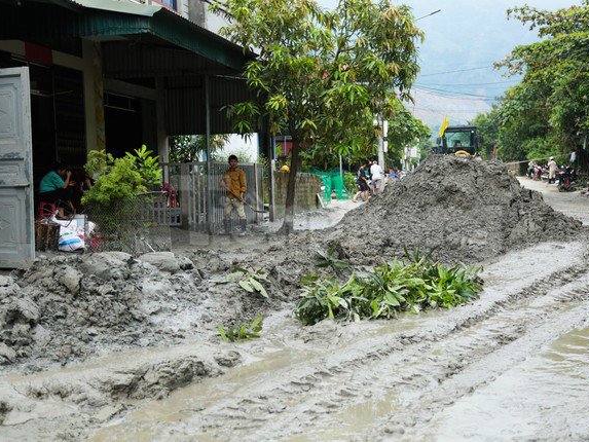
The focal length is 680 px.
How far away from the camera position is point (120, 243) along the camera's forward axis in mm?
8706

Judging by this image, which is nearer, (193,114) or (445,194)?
(445,194)

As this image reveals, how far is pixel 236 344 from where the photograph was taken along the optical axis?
578 centimetres

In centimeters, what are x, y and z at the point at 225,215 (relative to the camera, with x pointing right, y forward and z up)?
(-146, 1443, 12)

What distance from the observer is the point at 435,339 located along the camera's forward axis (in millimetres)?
5784

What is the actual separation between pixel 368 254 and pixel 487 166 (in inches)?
184

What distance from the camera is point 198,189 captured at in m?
13.9

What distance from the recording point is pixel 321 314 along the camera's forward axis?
670 cm

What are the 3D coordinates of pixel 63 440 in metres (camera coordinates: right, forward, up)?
(-1.25, 3.68, -1.19)

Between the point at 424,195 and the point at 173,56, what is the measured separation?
548cm

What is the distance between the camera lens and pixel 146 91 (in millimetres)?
16314

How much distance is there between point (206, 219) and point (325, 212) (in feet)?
29.2

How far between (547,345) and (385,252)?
4829mm

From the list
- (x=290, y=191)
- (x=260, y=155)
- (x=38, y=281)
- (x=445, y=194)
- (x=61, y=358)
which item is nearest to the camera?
(x=61, y=358)

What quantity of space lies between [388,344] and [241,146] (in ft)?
74.5

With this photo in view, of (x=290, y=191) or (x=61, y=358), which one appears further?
(x=290, y=191)

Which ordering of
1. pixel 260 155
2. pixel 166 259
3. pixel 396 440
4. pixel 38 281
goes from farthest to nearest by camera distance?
pixel 260 155 → pixel 166 259 → pixel 38 281 → pixel 396 440

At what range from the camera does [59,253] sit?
8.97m

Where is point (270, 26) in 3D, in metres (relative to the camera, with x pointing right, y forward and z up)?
(-0.47, 13.40, 3.85)

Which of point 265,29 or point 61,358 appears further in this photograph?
point 265,29

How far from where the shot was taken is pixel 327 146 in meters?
14.1

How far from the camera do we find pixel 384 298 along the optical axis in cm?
688

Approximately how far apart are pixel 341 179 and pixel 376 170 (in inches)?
197
